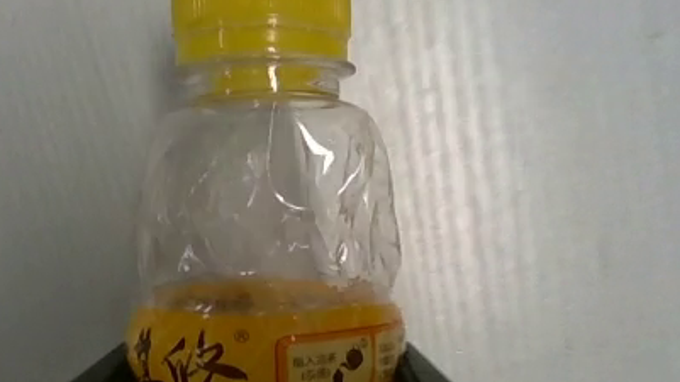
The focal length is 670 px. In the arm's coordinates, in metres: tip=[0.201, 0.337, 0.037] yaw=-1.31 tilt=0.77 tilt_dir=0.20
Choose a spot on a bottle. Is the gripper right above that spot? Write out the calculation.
Bottle: pixel (263, 340)
Going straight down, the gripper lands at: (272, 355)
Error right in the image ≈ -0.002 m
Error up in the image ≈ 0.011 m
Image right, in the arm's axes = (cos(yaw), sin(yaw)) = (cos(-1.31), sin(-1.31)) = (0.258, -0.966)
Image up, in the arm's axes = (-sin(yaw), cos(yaw)) = (0.966, 0.258)
Move = error right × image right + error up × image up = -0.002 × (0.258, -0.966) + 0.011 × (0.966, 0.258) = (0.010, 0.005) m
New position = tip + move = (0.201, 0.337) + (0.010, 0.005) = (0.211, 0.342) m
Length of the move = √(0.010² + 0.005²) = 0.011 m
Lined up (within 0.02 m)? 0.011 < 0.02, so yes
